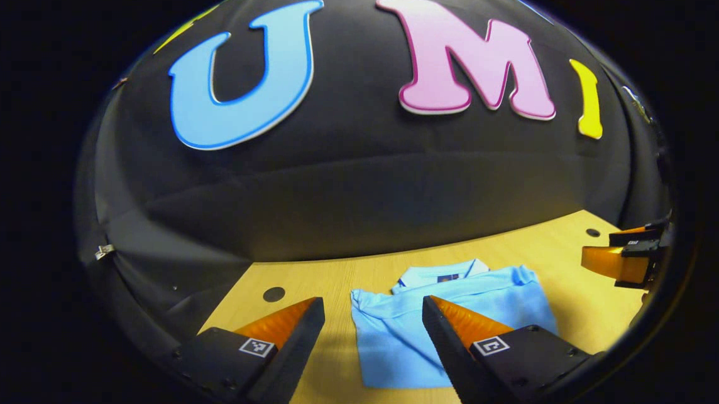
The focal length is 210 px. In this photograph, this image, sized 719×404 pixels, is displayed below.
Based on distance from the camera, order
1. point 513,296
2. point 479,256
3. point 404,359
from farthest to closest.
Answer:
point 479,256 > point 513,296 > point 404,359

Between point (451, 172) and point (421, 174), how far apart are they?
0.176ft

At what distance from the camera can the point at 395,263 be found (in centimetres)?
41.3

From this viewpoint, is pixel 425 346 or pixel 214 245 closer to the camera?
pixel 425 346

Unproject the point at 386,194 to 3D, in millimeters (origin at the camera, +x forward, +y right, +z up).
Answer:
(335, 46, 15)

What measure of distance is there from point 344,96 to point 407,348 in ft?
1.367

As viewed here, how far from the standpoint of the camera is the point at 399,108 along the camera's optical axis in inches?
10.22

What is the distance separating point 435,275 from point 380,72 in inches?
15.98

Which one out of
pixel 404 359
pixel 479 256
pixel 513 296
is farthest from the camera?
pixel 479 256

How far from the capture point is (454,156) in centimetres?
29.4

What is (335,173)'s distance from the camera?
1.045 feet

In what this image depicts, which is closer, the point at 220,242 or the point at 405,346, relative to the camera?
the point at 405,346

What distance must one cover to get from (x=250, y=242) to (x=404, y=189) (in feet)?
1.177

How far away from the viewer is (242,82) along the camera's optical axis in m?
0.224

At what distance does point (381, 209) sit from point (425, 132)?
16.6cm

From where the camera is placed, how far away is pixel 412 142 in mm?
287

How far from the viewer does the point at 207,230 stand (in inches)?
15.07

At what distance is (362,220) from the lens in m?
0.366

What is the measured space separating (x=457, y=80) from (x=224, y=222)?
0.533m

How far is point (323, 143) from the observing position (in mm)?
290

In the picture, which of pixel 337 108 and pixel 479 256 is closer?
pixel 337 108

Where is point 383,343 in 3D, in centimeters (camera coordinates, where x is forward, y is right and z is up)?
(22.3, 3.0, -23.4)

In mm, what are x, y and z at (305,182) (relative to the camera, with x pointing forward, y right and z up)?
(327, -90, 37)
